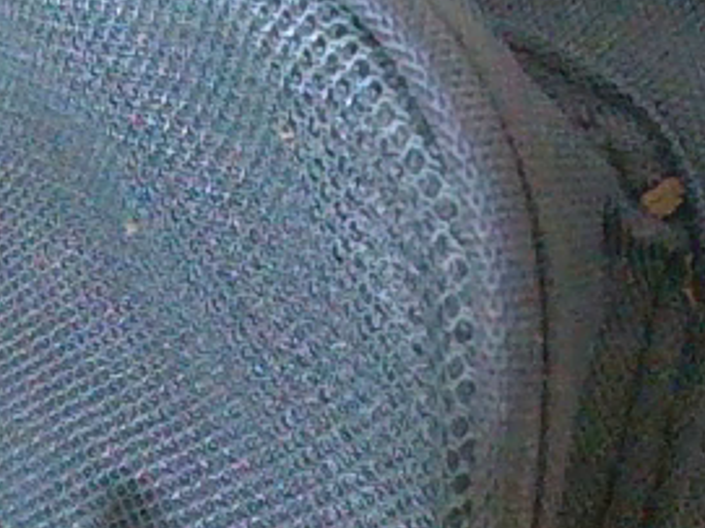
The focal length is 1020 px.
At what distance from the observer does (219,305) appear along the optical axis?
106 millimetres

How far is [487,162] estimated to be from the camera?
0.261ft

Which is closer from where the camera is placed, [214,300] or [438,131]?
[438,131]

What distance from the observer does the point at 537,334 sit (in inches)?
3.07

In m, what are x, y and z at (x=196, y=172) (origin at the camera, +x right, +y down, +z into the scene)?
(-0.016, -0.009, 0.105)

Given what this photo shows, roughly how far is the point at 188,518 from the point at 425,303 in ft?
0.144

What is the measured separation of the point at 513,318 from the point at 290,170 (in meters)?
0.028

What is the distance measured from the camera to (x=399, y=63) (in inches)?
3.32

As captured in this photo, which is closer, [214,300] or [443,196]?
[443,196]

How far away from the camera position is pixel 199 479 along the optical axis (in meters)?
0.110

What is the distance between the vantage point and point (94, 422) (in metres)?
0.122

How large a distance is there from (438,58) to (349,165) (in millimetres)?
12

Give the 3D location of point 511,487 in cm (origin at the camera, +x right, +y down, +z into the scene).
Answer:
(1.2, 1.7, 7.8)

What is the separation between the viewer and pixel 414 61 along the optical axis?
8.4 cm

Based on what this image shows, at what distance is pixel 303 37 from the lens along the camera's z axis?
0.091 meters

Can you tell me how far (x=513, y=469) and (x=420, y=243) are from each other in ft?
0.064

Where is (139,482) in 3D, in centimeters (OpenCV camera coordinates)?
(-2.4, 2.4, 11.7)

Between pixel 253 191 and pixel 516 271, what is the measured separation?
3.1 centimetres

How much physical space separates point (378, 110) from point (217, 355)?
0.035m

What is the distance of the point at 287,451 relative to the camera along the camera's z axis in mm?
101
